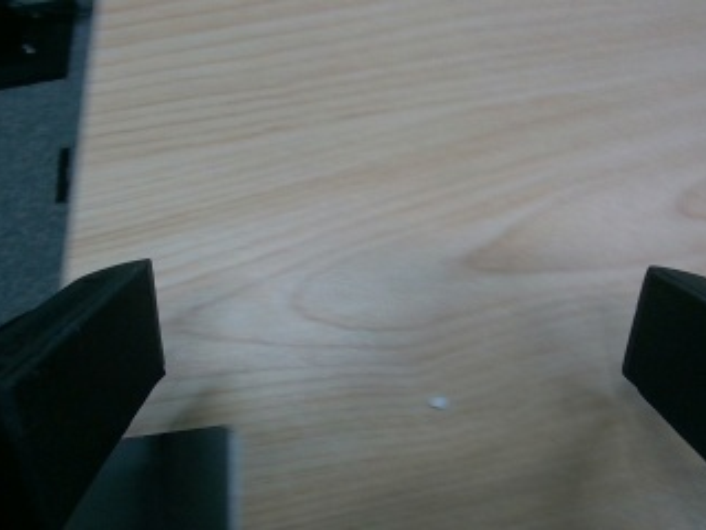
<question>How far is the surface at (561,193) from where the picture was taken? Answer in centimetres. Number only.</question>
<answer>12.7</answer>
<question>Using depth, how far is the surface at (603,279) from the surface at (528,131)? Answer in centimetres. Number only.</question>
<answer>4.9</answer>
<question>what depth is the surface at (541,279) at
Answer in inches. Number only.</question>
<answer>4.5</answer>
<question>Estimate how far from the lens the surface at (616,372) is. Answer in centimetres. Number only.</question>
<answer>10.3</answer>
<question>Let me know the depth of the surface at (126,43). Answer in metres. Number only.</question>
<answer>0.167</answer>
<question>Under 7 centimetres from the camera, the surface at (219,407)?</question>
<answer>no</answer>
